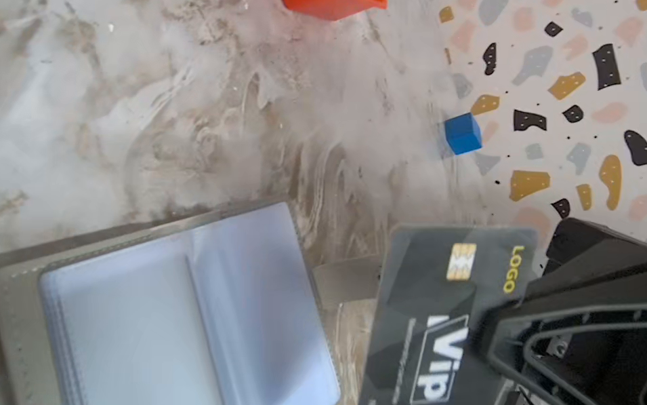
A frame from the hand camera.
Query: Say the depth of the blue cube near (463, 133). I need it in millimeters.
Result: About 570 mm
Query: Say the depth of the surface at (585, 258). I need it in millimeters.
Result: About 194 mm
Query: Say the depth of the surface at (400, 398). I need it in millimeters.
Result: About 160 mm
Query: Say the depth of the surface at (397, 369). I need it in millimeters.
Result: About 156 mm
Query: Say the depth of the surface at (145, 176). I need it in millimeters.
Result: About 170 mm
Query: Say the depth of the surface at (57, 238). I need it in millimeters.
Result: About 133 mm
